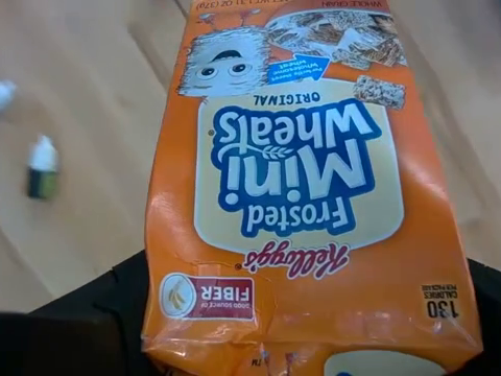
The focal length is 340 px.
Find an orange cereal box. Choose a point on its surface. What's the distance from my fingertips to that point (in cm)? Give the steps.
Where the fingertips would meet: at (296, 245), depth ≈ 10.9 cm
Orange cereal box: at (310, 276), depth ≈ 6.0 cm
Ahead = object depth - fingertip depth = 6.0 - 10.9 = -4.9 cm
Right of the fingertips ≈ -0.2 cm
Down from the fingertips ≈ -0.3 cm
Straight-line distance = √(ahead² + right² + down²) = √((-4.9)² + (-0.2)² + (-0.3)²) = 4.9 cm
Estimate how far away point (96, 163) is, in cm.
27.3
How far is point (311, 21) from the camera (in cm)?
8.8
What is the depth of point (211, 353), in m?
0.06
